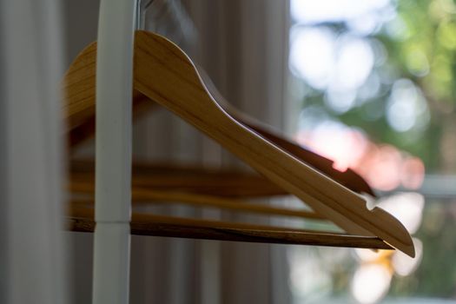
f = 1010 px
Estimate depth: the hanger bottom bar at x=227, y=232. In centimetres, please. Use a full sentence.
The image puts the hanger bottom bar at x=227, y=232 at a depth of 53.7 cm.
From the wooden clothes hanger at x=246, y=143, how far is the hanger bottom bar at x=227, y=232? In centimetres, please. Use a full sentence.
The vector from the wooden clothes hanger at x=246, y=143 to the hanger bottom bar at x=227, y=232 has a length of 4.9 cm.
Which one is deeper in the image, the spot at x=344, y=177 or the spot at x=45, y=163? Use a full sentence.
Of the spot at x=45, y=163 and the spot at x=344, y=177, the more distant from the viewpoint is the spot at x=344, y=177.
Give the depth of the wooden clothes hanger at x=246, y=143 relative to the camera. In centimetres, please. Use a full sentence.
The depth of the wooden clothes hanger at x=246, y=143 is 54.5 cm.
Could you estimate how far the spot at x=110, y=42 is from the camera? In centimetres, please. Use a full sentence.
The estimated depth of the spot at x=110, y=42 from the camera is 49.9 cm.
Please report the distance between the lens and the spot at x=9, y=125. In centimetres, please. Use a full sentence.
In this image, the depth of the spot at x=9, y=125 is roughly 48.8 cm.
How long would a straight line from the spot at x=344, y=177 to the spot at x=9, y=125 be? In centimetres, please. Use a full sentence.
distance from the spot at x=344, y=177 to the spot at x=9, y=125 is roughly 24.3 cm
